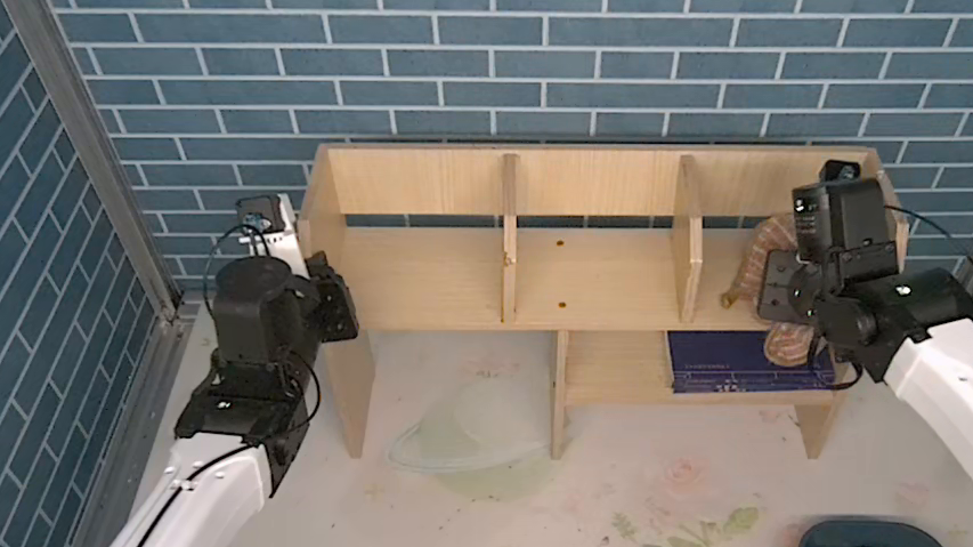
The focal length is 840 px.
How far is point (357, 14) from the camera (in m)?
0.942
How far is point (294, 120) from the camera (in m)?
1.050
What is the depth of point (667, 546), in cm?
97.7
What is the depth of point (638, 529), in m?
0.991
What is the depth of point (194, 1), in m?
0.931
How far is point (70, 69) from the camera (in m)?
0.975
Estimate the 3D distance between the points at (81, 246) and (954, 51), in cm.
108.5
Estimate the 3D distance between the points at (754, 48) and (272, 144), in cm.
60.4
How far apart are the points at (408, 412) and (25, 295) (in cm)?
45.8
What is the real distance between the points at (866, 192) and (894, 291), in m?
0.087
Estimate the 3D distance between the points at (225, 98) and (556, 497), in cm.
63.0
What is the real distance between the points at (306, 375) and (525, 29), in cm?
50.1
